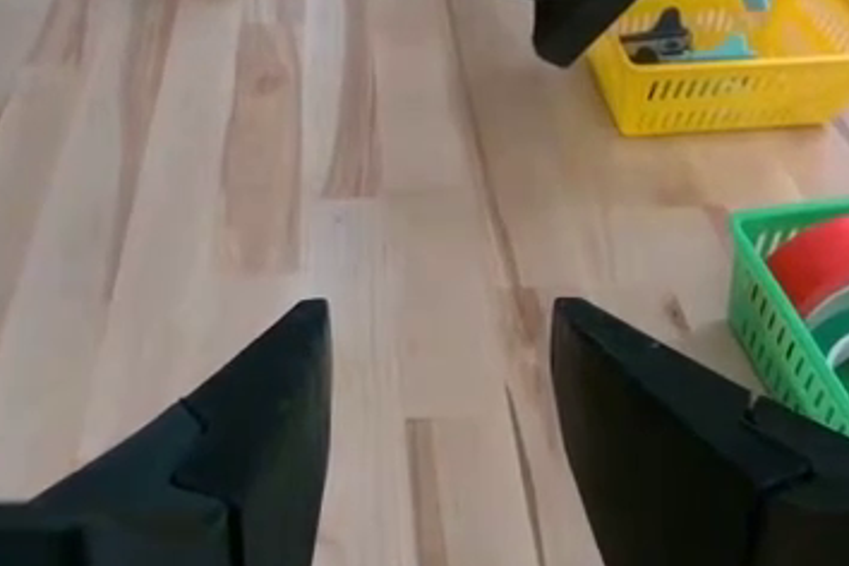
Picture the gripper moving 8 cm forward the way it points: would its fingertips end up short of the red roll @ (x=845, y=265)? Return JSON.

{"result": true}

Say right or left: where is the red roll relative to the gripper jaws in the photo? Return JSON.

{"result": "right"}

